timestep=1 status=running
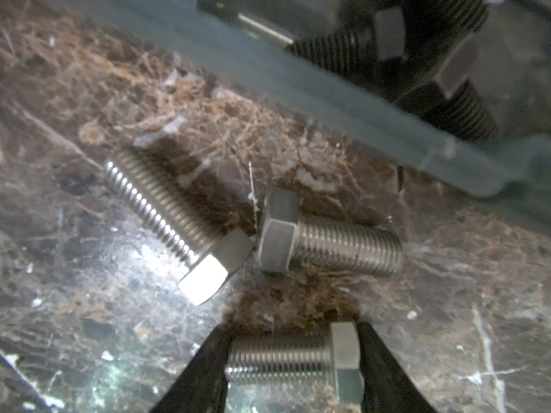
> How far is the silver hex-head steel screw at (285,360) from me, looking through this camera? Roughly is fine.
The silver hex-head steel screw at (285,360) is at a depth of 9 centimeters.
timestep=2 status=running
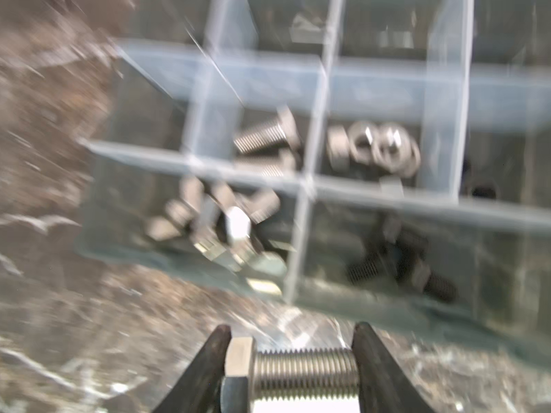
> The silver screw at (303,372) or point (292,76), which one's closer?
Comparing point (292,76) with the silver screw at (303,372), the nearer to the camera is the silver screw at (303,372).
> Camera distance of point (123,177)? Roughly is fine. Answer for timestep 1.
The distance from the camera to point (123,177) comes out to 7 centimeters.
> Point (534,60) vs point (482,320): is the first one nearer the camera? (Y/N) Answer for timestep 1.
Y
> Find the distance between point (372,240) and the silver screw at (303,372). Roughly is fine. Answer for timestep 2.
The real-world distance between point (372,240) and the silver screw at (303,372) is approximately 10 centimeters.
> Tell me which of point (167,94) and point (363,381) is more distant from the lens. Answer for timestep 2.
Comparing point (167,94) with point (363,381), the object at greater depth is point (167,94).
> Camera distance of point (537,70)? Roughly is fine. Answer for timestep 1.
The distance from the camera to point (537,70) is 7 centimeters.
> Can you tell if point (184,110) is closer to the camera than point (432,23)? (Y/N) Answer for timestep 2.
N
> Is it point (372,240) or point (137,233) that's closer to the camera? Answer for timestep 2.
Comparing point (372,240) and point (137,233), the smaller distance from the camera belongs to point (372,240).
